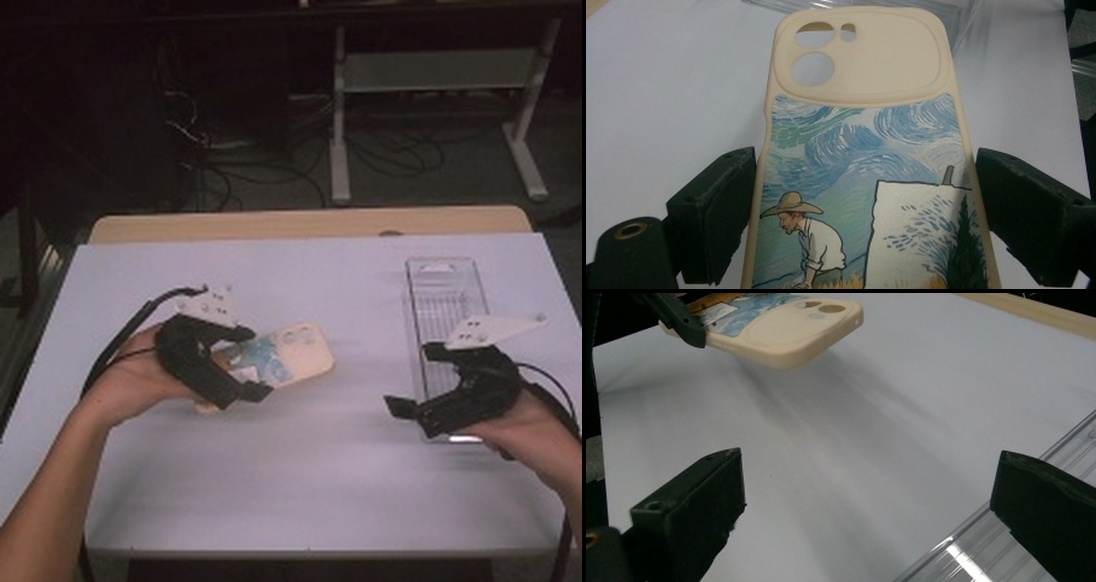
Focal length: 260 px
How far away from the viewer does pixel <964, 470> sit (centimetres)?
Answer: 21.1 centimeters
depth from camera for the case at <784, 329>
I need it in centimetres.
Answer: 15.7 centimeters
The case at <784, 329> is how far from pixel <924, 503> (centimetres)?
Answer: 15.6 centimeters
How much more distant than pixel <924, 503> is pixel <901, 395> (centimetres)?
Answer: 7.7 centimeters
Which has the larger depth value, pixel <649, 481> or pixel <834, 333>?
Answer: Pixel <649, 481>
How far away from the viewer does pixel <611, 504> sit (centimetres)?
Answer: 23.9 centimeters
